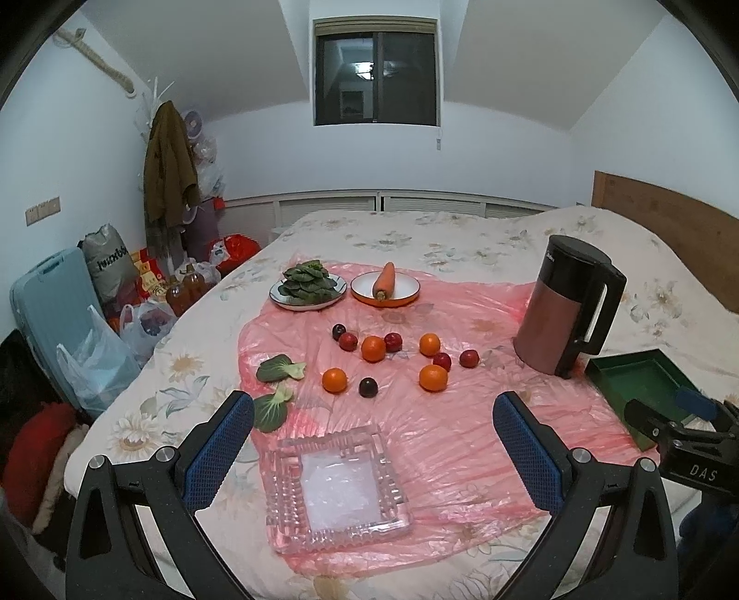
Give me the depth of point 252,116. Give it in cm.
166.5cm.

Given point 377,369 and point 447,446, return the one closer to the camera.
Point 447,446.

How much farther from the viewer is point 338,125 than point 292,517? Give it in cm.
150.4cm.

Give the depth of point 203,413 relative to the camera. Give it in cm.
35.6cm.

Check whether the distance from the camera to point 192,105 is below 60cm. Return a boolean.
False

